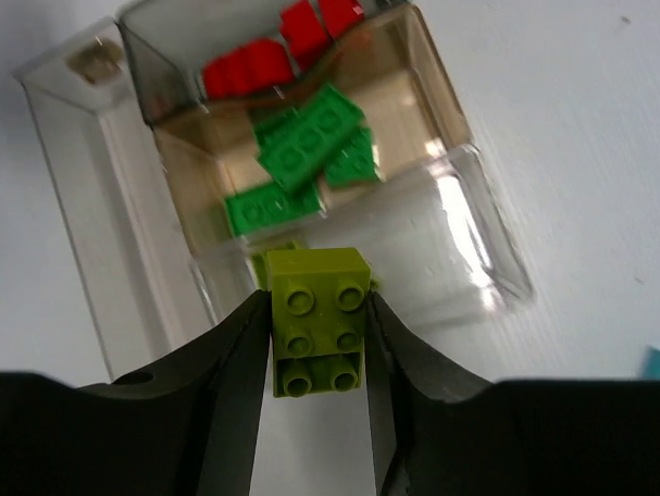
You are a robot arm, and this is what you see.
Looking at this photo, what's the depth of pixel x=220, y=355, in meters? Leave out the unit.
0.089
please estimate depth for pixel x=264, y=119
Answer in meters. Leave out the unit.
0.273
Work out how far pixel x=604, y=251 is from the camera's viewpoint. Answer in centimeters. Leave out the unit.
24.5
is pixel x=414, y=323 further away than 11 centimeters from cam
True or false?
true
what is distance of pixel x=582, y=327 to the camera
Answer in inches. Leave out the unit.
9.7
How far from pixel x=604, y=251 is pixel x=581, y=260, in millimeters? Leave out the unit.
13
